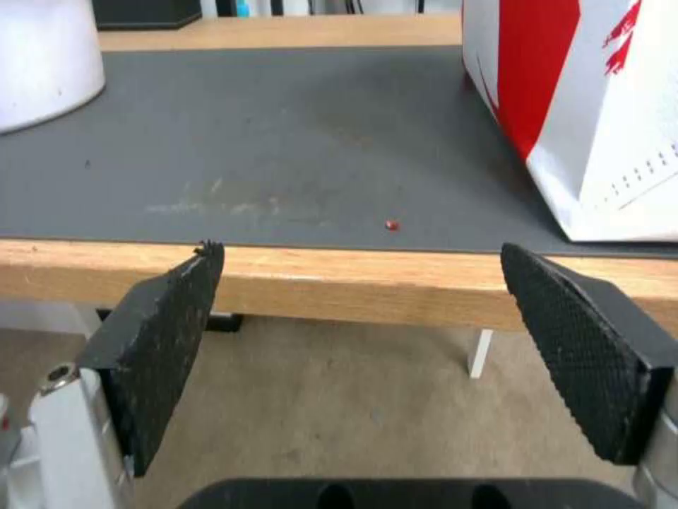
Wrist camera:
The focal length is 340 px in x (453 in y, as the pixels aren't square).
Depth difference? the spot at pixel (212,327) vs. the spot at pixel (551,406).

About 22.8 centimetres.

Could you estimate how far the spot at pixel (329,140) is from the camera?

About 31.1 centimetres.

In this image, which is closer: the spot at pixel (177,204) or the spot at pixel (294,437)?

The spot at pixel (177,204).

